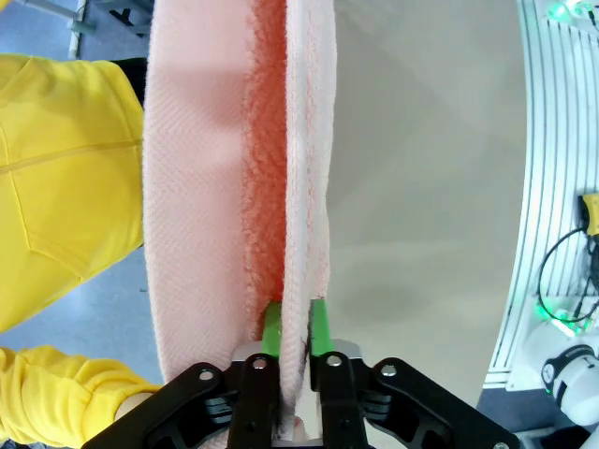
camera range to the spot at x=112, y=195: 46.1 cm
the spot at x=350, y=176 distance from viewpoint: 47.5 cm
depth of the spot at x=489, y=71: 40.8 cm
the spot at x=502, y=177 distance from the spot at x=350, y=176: 22.9 cm
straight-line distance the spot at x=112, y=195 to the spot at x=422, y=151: 46.0 cm
